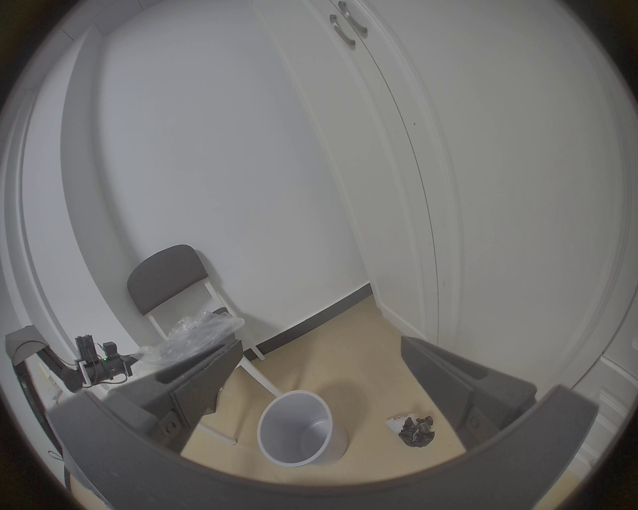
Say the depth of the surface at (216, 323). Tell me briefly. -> 55.0 centimeters, roughly.
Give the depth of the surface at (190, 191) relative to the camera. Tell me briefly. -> 64.5 centimeters or so.
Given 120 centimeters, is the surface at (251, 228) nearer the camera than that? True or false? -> true
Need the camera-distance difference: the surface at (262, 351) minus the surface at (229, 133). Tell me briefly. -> The surface at (262, 351) is 30.0 centimeters farther back.
